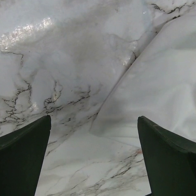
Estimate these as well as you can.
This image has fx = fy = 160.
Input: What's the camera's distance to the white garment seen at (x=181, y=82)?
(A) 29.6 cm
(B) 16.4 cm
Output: B
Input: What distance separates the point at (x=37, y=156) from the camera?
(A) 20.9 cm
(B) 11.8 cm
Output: B
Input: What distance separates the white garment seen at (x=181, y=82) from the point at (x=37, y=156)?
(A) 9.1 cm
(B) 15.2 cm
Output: B
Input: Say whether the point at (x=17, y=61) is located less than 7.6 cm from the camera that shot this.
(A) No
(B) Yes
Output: A
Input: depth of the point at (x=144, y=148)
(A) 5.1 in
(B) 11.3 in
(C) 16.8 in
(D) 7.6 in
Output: A
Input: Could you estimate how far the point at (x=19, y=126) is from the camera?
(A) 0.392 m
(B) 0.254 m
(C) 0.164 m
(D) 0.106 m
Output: C
